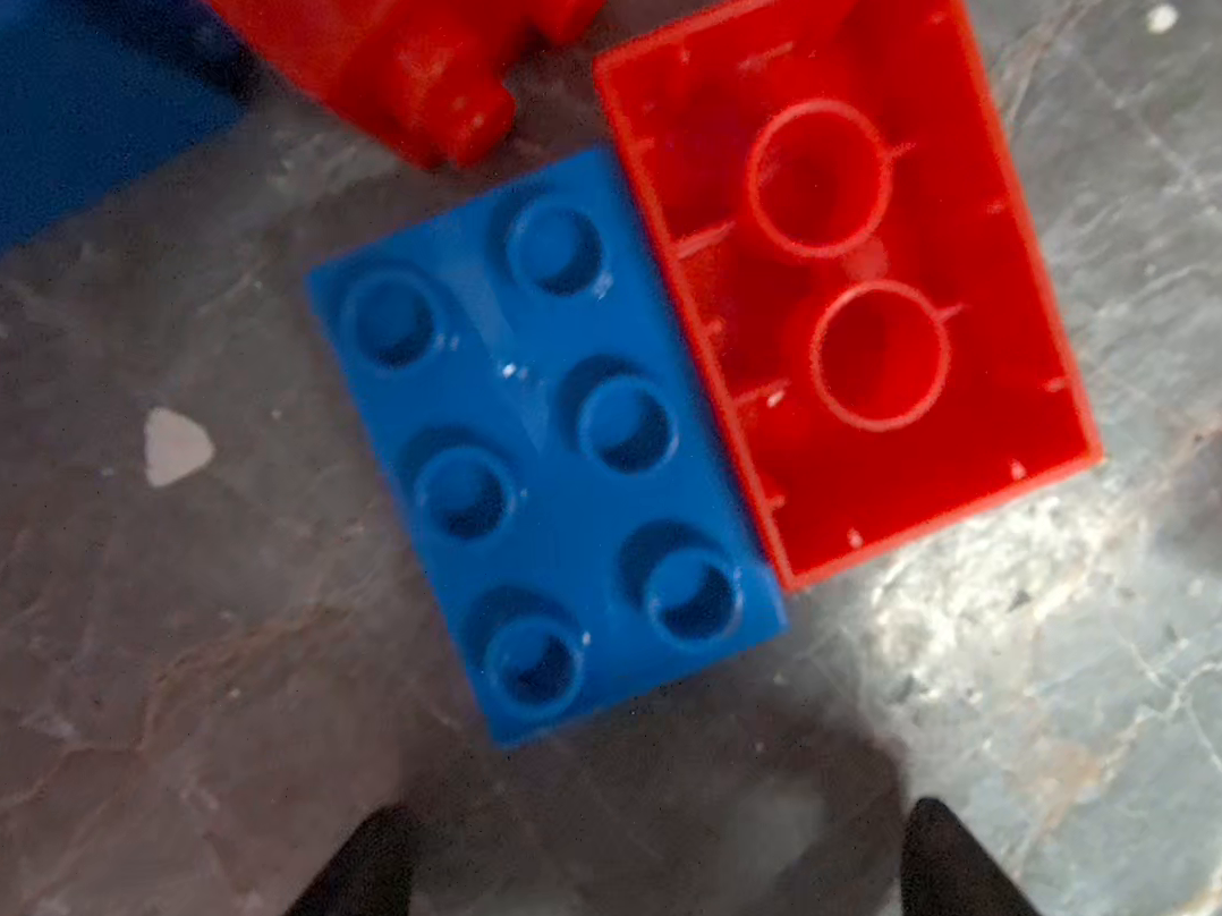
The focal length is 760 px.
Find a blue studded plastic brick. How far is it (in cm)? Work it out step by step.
Pixel: (502, 327)
Edges: (455, 211), (653, 687)
Apparent size = √((653 - 455)² + (687 - 211)²) = 516 px
Real size ≈ 4.6 cm
Distance = focal length · real size / apparent size = 760 · 4.6 / 516 = 6.8 cm
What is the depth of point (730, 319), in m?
0.081
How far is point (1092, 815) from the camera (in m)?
0.099
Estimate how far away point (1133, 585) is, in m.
0.096
